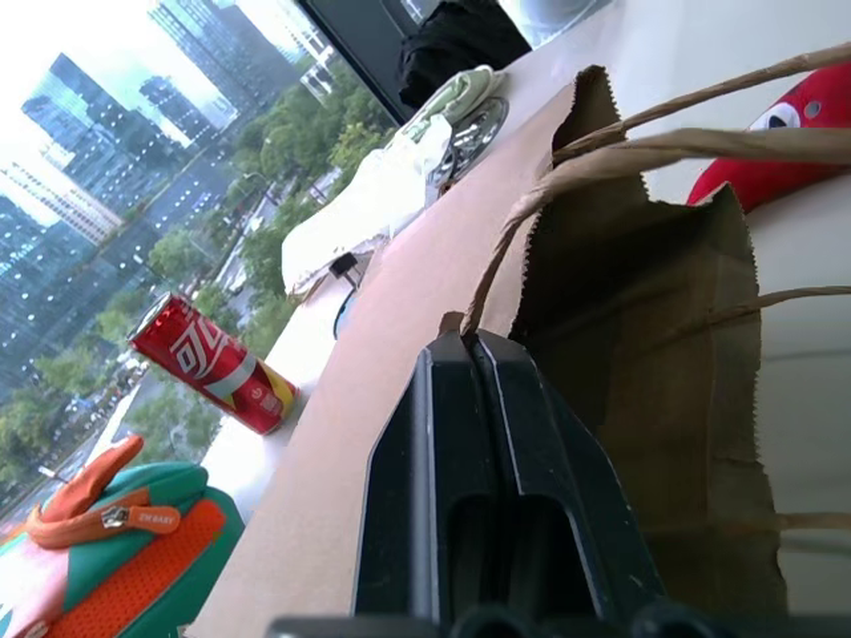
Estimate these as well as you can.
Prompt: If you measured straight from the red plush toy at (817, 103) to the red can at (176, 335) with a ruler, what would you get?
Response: ~441 millimetres.

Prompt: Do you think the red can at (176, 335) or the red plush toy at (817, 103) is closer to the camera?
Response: The red plush toy.

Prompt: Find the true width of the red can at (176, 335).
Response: ~54 millimetres.

